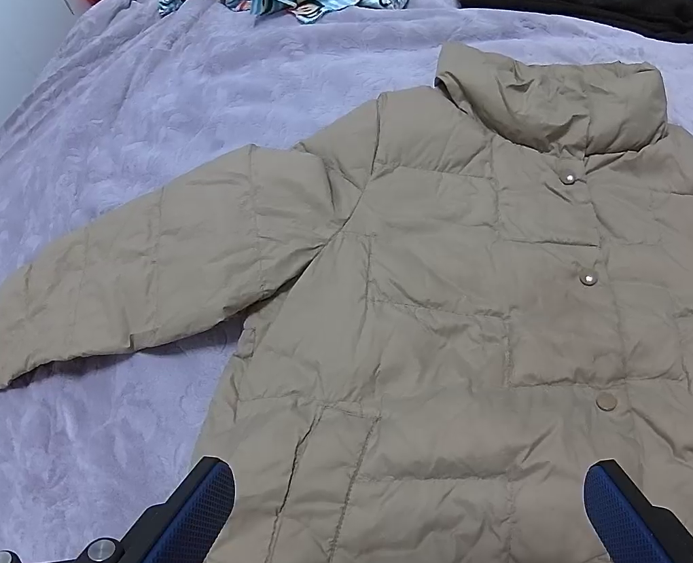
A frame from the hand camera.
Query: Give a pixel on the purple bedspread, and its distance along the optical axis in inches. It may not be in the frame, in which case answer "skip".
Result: x=164, y=101, 20 inches
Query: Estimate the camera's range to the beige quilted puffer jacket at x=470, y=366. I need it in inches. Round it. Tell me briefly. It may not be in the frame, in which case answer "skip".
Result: I'd say 11 inches.
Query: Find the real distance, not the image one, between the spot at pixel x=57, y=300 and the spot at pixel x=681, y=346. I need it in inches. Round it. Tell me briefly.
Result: The distance is about 22 inches.
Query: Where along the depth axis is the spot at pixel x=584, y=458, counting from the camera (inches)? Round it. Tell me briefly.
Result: It's 8 inches away.
